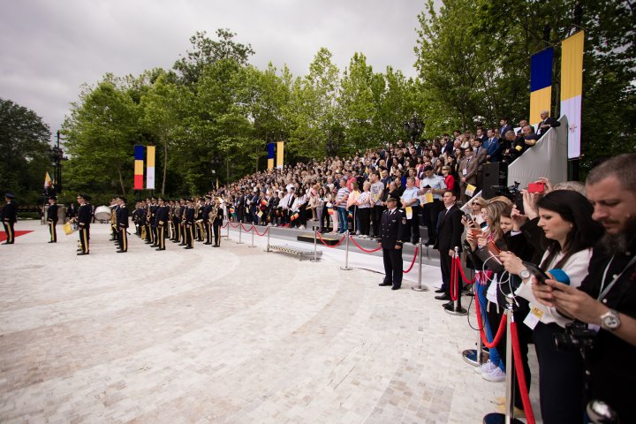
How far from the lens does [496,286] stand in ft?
9.86

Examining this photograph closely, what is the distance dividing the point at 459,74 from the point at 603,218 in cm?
2228

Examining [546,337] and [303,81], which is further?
[303,81]

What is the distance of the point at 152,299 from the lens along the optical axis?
600 centimetres

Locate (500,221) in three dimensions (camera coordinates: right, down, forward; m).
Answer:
(2.08, 0.11, 3.29)

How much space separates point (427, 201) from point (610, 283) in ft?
23.3

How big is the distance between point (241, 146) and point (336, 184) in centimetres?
2084

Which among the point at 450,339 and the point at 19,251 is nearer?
the point at 450,339

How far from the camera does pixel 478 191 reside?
8523 millimetres

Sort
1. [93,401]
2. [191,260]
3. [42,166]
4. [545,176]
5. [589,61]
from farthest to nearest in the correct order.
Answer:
[42,166] → [589,61] → [191,260] → [545,176] → [93,401]

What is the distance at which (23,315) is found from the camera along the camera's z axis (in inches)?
198

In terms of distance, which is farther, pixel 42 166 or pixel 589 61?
pixel 42 166

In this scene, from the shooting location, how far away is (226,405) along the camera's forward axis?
280cm

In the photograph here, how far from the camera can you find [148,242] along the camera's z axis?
15477mm

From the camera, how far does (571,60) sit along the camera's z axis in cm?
938

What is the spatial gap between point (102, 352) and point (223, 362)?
5.53 feet

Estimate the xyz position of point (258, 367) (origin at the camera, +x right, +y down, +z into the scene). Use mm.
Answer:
(-722, 1878, 3484)

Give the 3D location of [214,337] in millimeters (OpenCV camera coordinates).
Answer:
(-1541, 1868, 4270)

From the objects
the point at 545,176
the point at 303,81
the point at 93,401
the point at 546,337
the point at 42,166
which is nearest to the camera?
the point at 546,337

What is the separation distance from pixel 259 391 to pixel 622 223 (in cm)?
321

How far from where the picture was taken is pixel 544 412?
1.82 metres

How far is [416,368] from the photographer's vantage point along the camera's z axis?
345 cm

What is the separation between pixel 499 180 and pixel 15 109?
68.8 meters
